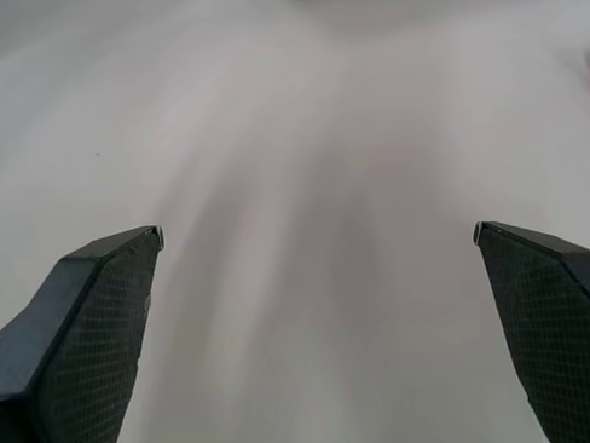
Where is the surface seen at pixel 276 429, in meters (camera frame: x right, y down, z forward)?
(-0.005, 0.051, 0.118)

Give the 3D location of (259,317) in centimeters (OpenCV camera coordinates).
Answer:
(-1.0, 2.7, 13.8)

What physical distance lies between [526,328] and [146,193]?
0.446 feet

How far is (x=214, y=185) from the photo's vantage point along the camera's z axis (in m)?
0.175

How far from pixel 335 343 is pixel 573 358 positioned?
0.227ft

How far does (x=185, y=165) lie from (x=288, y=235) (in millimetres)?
55

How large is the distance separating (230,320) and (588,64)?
17.8 centimetres

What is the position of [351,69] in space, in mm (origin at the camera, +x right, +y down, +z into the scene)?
(25, -68, 211)

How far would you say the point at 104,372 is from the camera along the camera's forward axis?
0.072 m

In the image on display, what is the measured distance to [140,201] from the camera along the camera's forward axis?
0.174 m

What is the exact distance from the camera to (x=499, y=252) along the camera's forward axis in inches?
3.71

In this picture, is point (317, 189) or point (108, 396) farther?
point (317, 189)

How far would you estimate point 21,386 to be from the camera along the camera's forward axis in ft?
0.184

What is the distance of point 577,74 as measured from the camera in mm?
190

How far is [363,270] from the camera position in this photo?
0.472 feet

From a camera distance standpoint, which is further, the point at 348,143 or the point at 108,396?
the point at 348,143

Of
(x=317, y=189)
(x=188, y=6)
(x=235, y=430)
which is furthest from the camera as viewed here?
(x=188, y=6)

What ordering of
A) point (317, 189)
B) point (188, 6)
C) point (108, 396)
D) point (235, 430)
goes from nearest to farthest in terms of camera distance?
1. point (108, 396)
2. point (235, 430)
3. point (317, 189)
4. point (188, 6)

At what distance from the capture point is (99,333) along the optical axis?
7.1cm

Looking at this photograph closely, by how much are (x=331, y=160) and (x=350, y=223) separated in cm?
3.0

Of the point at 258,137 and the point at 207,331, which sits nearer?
the point at 207,331

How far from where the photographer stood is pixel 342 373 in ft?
0.409

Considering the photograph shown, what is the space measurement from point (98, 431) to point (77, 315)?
0.71 inches
